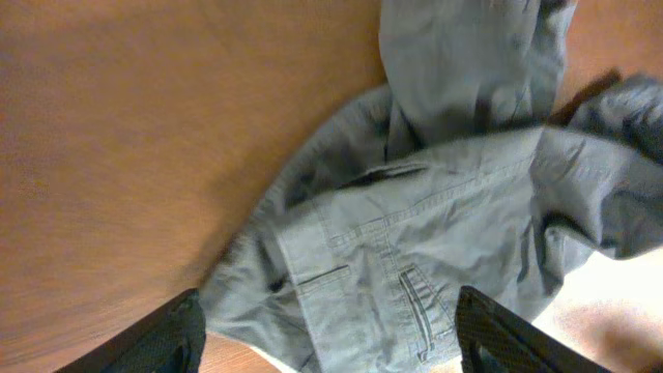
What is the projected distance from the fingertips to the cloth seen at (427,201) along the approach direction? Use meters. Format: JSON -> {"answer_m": 0.190}
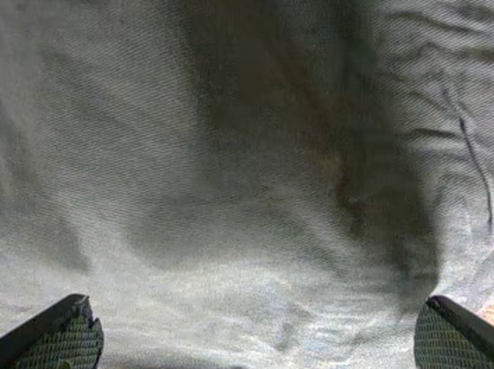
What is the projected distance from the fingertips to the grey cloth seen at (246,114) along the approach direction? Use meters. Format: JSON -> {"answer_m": 0.056}
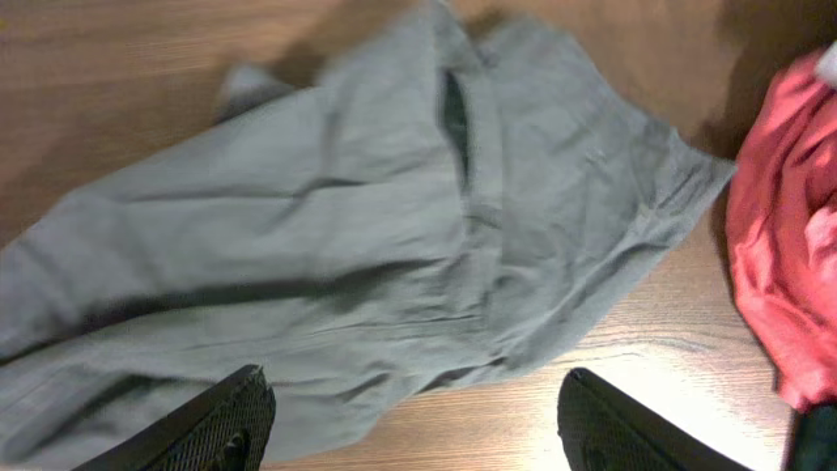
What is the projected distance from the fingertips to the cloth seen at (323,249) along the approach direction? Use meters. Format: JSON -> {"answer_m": 0.203}
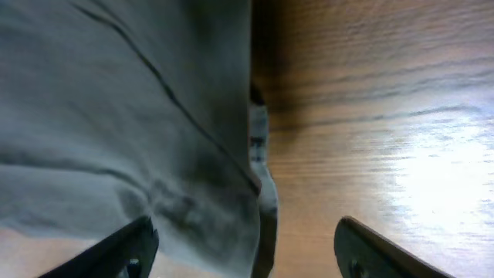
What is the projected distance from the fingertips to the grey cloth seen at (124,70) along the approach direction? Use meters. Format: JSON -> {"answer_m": 0.052}
